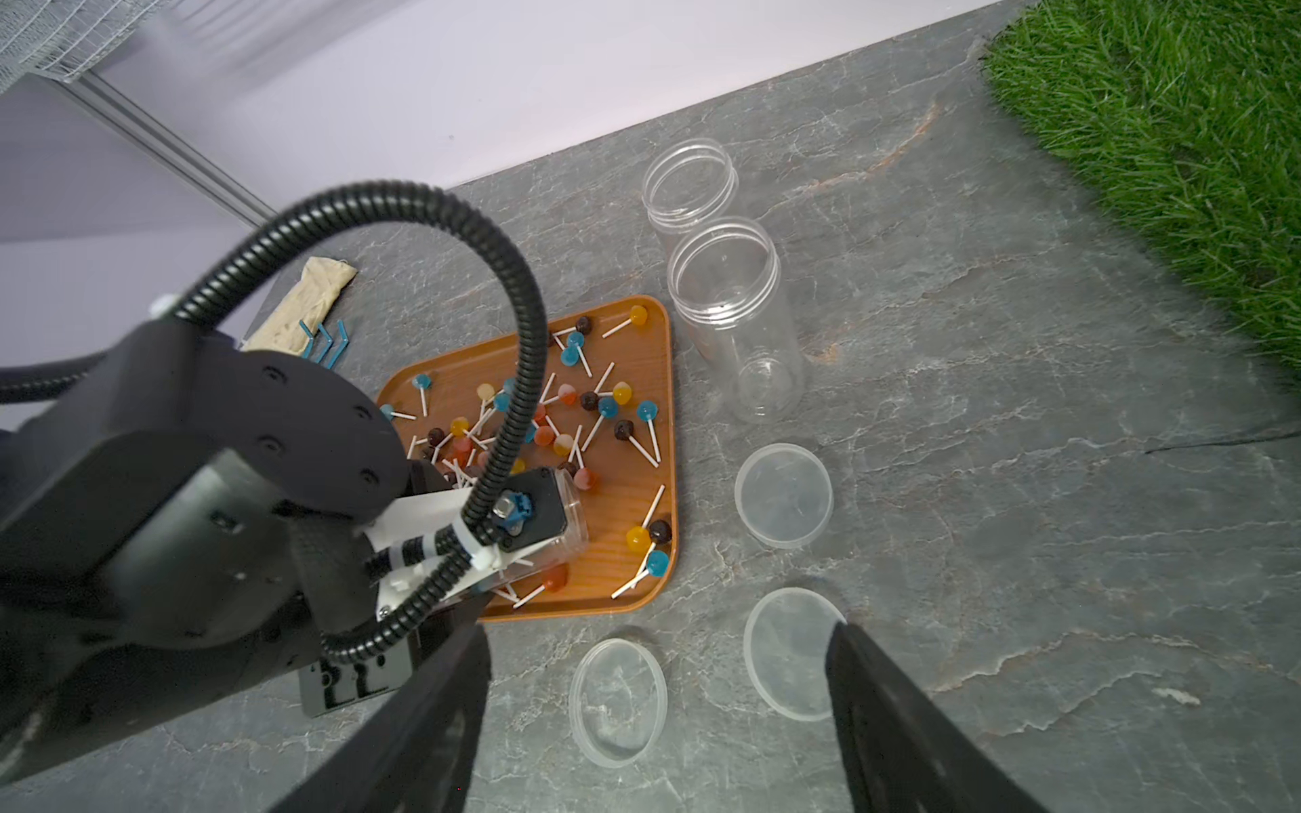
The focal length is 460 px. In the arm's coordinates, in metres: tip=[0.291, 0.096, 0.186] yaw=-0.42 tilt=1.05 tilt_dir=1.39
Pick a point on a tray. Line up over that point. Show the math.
Tray: at (633, 366)
Where the gripper would land: (786, 677)
Error right in the image ≈ -0.088 m
Error up in the image ≈ 0.197 m
Image right, in the arm's axes = (cos(yaw), sin(yaw)) = (cos(-0.42), sin(-0.42)) = (0.913, -0.408)
Image up, in the arm's axes = (-sin(yaw), cos(yaw)) = (0.408, 0.913)
Move = error right · image right + error up · image up = -0.088 · (0.913, -0.408) + 0.197 · (0.408, 0.913) = (0.000, 0.216) m
Goal = tip + move = (0.291, 0.096) + (0.000, 0.216) = (0.291, 0.312) m
Length of the move = √(0.000² + 0.216²) = 0.216 m
Already lined up (within 0.02 m)? 0.216 ≥ 0.02, so no
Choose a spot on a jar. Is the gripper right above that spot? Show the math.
Jar: at (567, 525)
Where the gripper would land: (786, 677)
Error right in the image ≈ -0.064 m
Error up in the image ≈ 0.048 m
Image right, in the arm's axes = (cos(yaw), sin(yaw)) = (cos(-0.42), sin(-0.42)) = (0.913, -0.408)
Image up, in the arm's axes = (-sin(yaw), cos(yaw)) = (0.408, 0.913)
Move = error right · image right + error up · image up = -0.064 · (0.913, -0.408) + 0.048 · (0.408, 0.913) = (-0.039, 0.070) m
Goal = tip + move = (0.291, 0.096) + (-0.039, 0.070) = (0.252, 0.166) m
Length of the move = √((-0.039)² + 0.070²) = 0.080 m
Lined up (within 0.02 m)? 0.080 ≥ 0.02, so no
